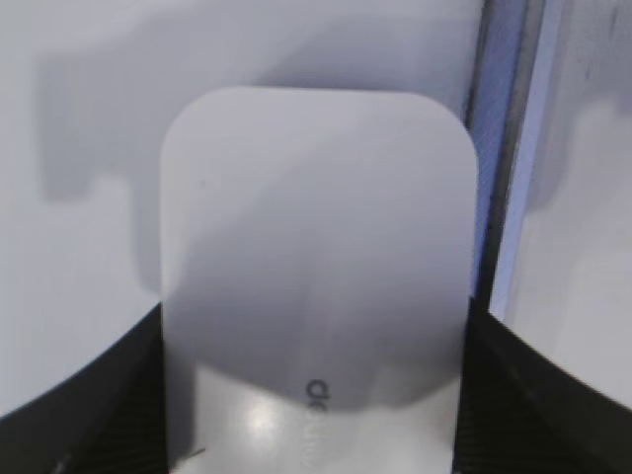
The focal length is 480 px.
Roughly how far is the eraser near (316, 268) from the spot at pixel (512, 81) in the actual scene (millimetres)? Tell me briefly.
Straight line: 71 mm.
Roughly how far is the spot at pixel (261, 197) from the spot at pixel (548, 130) in the actual scene (millimetres)? Tell me briefly.
Straight line: 88 mm.
Roughly how far is the spot at pixel (591, 279) from the spot at pixel (421, 126) in the actual scene (millimetres)? Tell me briefly.
Straight line: 90 mm.
Roughly how far is the spot at pixel (140, 433) from the spot at pixel (148, 281) in the actual scene (millimetres)? Tell me briefly.
Straight line: 55 mm.
which of the eraser near (316, 268) and the spot at pixel (512, 81) does the camera see from farther away
Answer in a sentence.
I think the spot at pixel (512, 81).
If I'm looking through this camera, how far away is the spot at pixel (261, 197) (millimetres)? Answer in a sentence.
It's roughly 94 mm from the lens.
